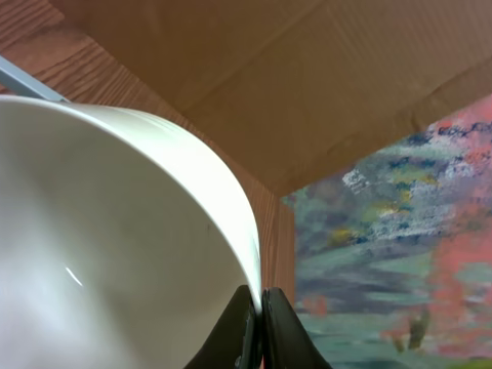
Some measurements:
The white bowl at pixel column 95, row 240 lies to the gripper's left.
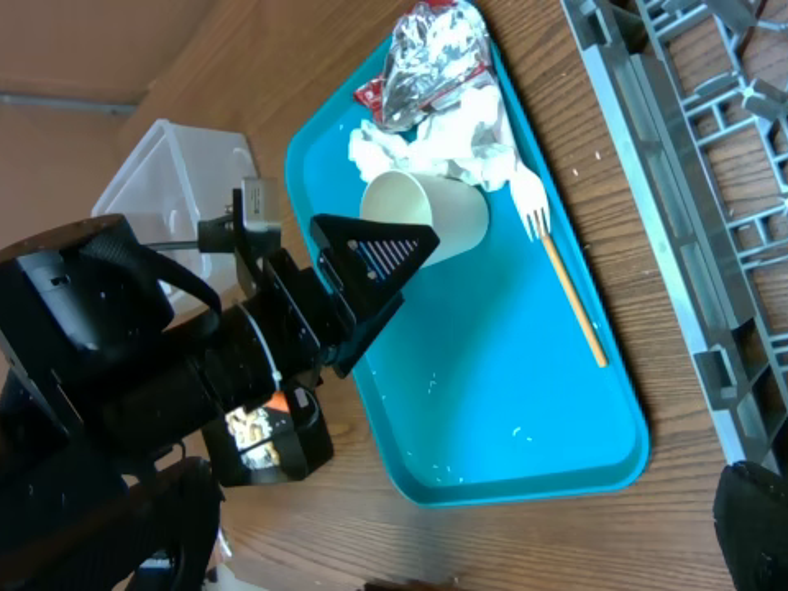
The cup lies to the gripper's left.
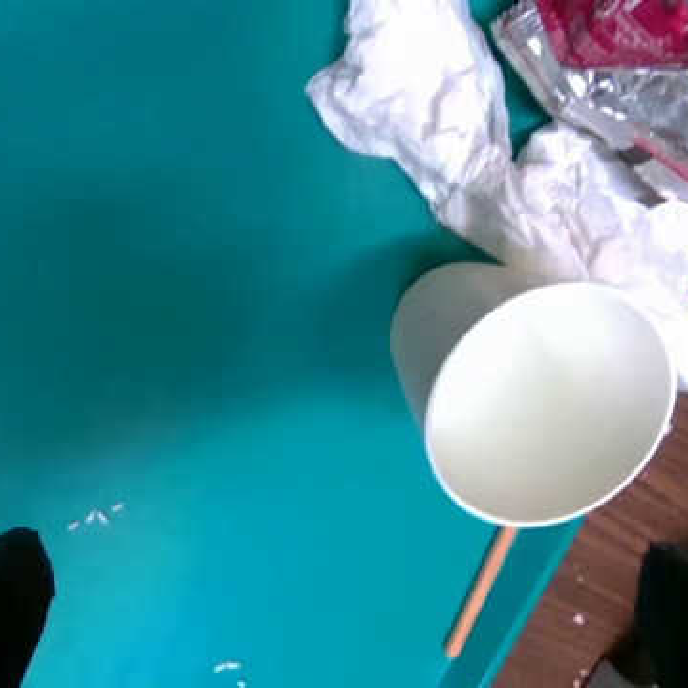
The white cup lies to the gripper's right.
